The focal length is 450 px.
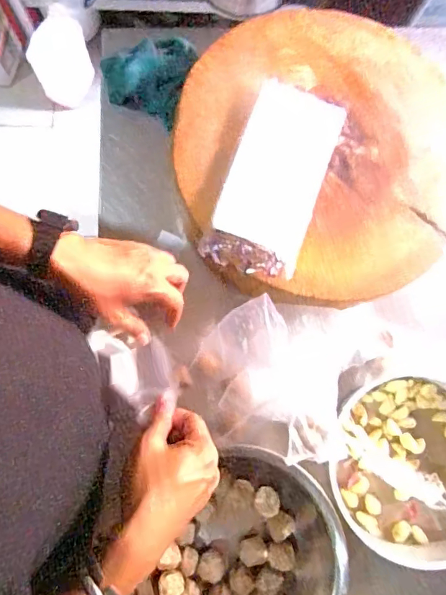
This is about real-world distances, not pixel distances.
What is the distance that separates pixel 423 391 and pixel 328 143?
341mm

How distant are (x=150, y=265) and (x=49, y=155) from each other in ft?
4.47

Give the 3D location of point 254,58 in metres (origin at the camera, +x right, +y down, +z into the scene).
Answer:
(0.041, -0.313, 0.581)

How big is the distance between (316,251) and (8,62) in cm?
134.0

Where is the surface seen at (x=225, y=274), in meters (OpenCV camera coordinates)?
(0.002, -0.032, 0.607)

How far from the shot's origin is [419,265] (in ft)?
1.85

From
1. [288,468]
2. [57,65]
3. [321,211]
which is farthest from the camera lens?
[57,65]

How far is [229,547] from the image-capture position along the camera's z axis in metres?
0.57

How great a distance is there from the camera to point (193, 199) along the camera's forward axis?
22.50 inches

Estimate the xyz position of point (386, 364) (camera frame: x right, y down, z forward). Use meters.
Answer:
(0.206, 0.083, 0.595)

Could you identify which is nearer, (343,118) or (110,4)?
(343,118)

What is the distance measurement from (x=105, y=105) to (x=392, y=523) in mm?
676

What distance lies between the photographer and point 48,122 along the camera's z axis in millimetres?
1530

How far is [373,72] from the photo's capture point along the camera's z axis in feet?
1.96

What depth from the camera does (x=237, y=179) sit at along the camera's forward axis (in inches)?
21.56

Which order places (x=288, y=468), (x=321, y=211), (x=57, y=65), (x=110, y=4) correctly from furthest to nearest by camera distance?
(x=57, y=65) > (x=110, y=4) > (x=321, y=211) > (x=288, y=468)

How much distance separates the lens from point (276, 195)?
55.4 centimetres

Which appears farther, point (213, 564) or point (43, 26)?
point (43, 26)

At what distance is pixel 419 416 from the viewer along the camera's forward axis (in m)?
0.62

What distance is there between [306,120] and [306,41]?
11.4 cm

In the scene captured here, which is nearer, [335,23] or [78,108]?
[335,23]

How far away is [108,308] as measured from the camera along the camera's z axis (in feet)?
1.46

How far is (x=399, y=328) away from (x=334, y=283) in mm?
126
